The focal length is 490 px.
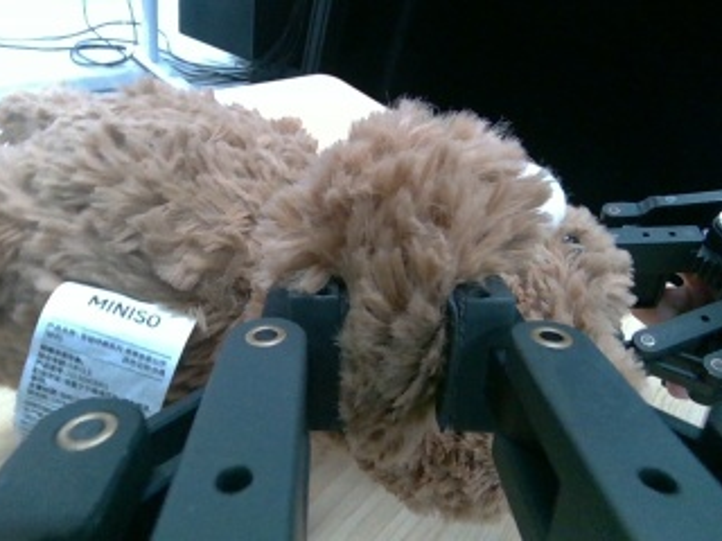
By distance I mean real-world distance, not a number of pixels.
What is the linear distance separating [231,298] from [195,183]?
32mm

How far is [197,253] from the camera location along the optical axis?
11.8cm

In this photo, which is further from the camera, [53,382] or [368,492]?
[368,492]

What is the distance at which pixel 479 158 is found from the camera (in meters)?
0.10

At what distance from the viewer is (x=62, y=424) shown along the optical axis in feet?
0.20

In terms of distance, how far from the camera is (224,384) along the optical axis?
6.5 cm

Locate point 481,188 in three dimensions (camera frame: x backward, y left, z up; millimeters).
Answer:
(-97, -24, 16)

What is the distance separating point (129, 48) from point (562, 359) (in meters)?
2.28

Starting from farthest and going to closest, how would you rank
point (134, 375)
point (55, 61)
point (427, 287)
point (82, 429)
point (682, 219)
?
point (55, 61) > point (682, 219) > point (134, 375) > point (427, 287) > point (82, 429)

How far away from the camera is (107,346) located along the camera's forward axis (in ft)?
0.37

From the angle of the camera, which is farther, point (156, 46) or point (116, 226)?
point (156, 46)

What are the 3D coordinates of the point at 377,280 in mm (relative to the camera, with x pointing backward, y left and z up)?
(-91, -3, -2)

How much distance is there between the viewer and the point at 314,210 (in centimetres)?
9.4

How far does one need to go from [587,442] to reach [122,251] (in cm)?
10.9

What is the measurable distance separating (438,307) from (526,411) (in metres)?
0.03

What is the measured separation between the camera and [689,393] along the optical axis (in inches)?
7.13

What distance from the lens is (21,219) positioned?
12.0 centimetres

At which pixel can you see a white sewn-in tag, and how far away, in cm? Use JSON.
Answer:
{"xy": [104, 350], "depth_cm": 11.1}
